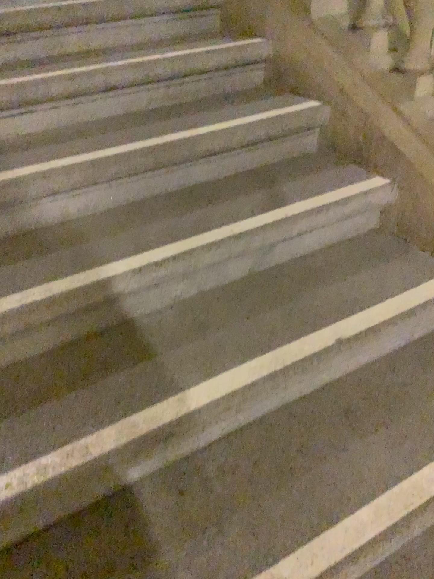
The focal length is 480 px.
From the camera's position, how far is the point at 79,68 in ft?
4.79

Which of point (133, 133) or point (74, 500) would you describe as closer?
point (74, 500)

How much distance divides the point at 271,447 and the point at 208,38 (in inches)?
61.4

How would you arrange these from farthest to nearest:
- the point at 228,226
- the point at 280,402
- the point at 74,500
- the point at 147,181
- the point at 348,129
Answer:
the point at 348,129
the point at 147,181
the point at 228,226
the point at 280,402
the point at 74,500

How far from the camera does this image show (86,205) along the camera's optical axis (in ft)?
4.34

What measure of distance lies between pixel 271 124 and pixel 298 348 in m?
0.75

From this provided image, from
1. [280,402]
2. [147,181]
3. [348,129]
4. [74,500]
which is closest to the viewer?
[74,500]

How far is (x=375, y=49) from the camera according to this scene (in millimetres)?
1462

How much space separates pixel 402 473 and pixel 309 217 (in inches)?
25.5

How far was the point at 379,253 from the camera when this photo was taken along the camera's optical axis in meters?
1.37

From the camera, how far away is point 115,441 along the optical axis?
894 mm

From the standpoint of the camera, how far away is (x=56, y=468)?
2.80 ft

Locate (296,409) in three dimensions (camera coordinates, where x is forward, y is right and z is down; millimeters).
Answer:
(1139, 190, 299)

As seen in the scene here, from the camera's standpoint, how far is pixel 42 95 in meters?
1.45

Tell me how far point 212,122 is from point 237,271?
0.48m

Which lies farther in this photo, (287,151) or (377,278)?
(287,151)

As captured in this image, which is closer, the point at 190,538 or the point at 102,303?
the point at 190,538

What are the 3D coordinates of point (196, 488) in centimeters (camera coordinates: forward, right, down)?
(98, -4, 42)

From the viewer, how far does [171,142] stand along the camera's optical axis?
1352 millimetres

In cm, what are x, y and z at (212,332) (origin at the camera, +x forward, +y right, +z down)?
(114, -1, 12)

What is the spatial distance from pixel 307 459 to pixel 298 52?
49.6 inches

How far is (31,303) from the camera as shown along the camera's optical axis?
1.01m

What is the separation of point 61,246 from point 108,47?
869mm
